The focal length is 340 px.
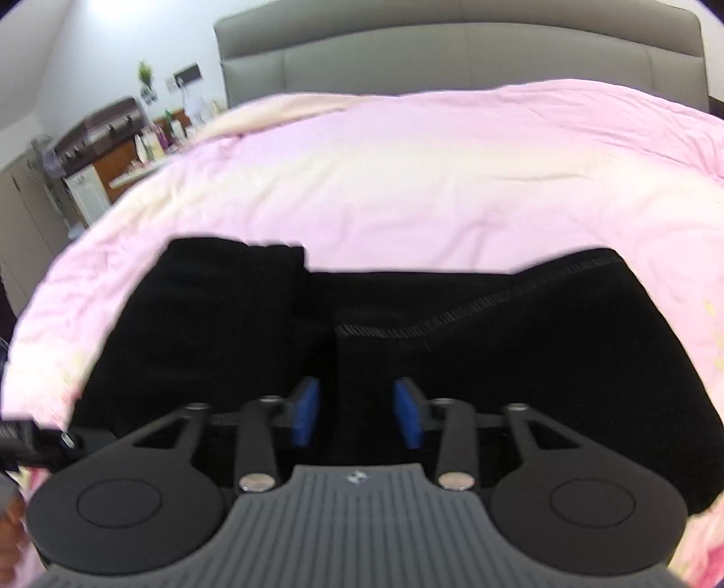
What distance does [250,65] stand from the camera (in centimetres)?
104.7

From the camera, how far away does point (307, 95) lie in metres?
0.81

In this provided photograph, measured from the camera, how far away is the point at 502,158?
0.46 meters

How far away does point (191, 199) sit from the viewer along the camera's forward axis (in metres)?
0.56

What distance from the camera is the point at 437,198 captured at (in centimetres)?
40.6

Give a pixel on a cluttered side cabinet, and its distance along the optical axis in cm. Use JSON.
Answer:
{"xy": [113, 149], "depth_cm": 133.3}

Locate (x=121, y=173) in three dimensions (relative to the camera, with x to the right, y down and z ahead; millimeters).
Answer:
(-1293, -694, 1397)

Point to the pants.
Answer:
(520, 362)

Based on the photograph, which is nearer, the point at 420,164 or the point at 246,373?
the point at 246,373

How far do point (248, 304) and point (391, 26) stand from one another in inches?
44.85

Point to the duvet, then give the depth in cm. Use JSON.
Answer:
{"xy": [429, 181], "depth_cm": 43.7}

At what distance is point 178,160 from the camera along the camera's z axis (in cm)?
73.7

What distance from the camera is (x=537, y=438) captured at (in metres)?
0.07

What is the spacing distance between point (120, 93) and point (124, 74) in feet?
0.47

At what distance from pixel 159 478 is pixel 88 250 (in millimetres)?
661

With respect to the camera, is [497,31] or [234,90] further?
[234,90]

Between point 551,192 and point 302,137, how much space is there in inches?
20.42

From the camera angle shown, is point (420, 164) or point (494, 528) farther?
point (420, 164)

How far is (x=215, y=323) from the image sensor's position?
0.594 ft

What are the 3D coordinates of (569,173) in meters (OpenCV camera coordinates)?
(0.303, -0.185, 0.398)
